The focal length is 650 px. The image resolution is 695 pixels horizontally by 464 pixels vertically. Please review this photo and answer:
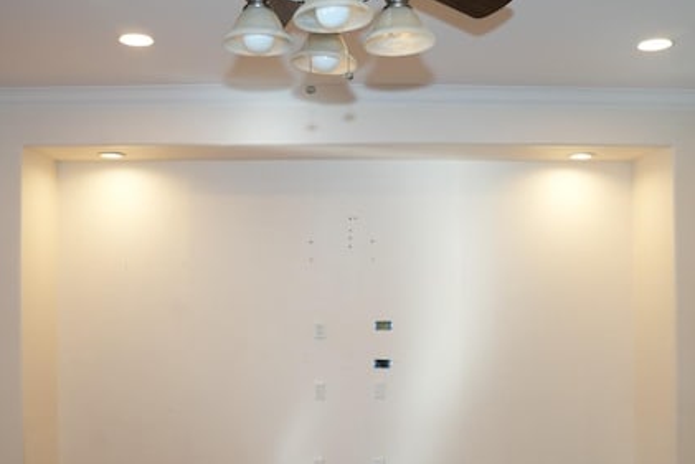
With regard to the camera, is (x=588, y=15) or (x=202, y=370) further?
(x=202, y=370)

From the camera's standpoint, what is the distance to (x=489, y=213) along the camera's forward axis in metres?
4.26

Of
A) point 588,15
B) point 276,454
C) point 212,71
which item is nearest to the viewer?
point 588,15

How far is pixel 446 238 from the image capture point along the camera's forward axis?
13.9 ft

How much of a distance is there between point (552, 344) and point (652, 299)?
2.16ft

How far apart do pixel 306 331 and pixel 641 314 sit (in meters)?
2.13

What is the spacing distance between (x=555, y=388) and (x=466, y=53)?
226 cm

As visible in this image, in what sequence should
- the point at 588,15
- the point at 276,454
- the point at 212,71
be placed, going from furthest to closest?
1. the point at 276,454
2. the point at 212,71
3. the point at 588,15

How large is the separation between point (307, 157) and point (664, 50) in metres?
2.05

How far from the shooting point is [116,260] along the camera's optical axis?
164 inches

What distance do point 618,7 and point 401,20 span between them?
139cm

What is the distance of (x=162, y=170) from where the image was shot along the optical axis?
420cm

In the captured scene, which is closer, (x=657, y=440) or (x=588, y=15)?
(x=588, y=15)

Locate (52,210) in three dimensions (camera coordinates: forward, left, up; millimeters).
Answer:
(4086, 1849, 132)

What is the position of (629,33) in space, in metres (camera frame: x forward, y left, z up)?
(2.92, -1.23, 0.86)

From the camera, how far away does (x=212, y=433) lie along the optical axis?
4.10 m

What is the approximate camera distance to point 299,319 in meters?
4.18

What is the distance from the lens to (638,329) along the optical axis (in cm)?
419

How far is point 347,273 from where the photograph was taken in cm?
420

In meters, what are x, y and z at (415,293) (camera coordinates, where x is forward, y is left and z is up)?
(4.21, -0.44, -0.40)

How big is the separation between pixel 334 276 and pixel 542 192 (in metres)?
1.46

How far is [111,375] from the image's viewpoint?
4108 mm
